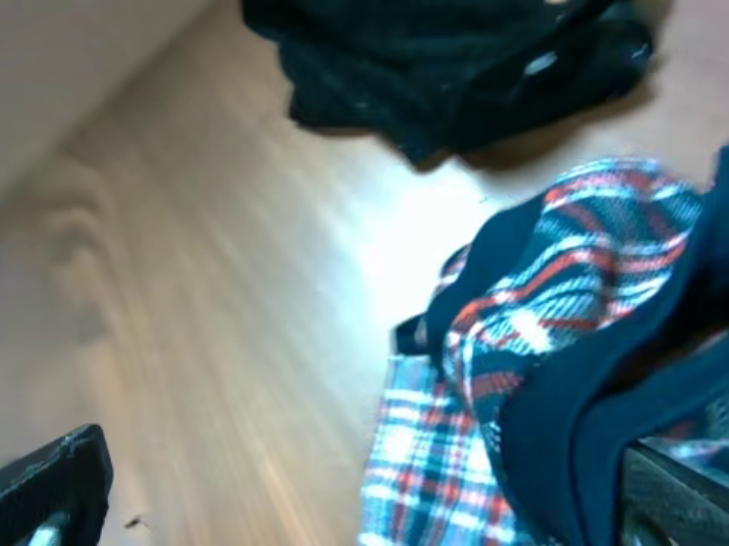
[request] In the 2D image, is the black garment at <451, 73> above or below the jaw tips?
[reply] above
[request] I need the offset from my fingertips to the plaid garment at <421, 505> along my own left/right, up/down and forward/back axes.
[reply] right 36 millimetres / down 173 millimetres / forward 133 millimetres
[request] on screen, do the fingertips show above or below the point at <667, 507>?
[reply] above
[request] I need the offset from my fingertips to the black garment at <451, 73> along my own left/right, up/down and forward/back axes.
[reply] right 63 millimetres / up 55 millimetres / forward 296 millimetres
